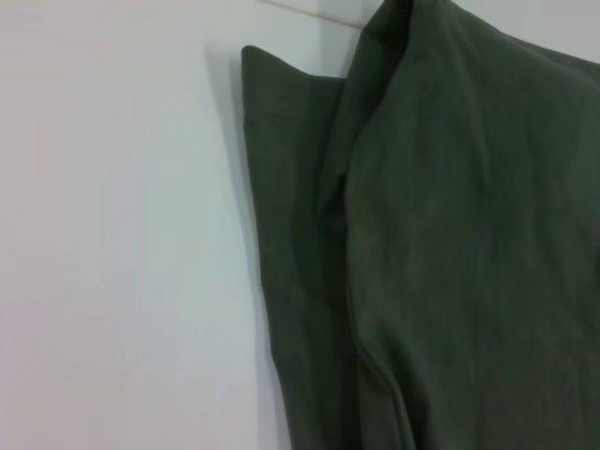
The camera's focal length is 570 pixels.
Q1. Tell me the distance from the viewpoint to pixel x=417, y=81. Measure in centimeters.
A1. approximately 24.9 centimeters

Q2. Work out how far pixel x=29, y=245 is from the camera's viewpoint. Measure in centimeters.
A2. approximately 19.1 centimeters

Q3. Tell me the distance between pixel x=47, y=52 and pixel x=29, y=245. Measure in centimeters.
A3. approximately 8.1 centimeters

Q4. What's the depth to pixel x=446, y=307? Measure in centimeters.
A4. approximately 22.7 centimeters

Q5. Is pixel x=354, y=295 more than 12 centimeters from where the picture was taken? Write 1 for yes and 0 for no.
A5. 1

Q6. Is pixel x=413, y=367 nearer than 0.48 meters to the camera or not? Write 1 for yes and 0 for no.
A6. 1

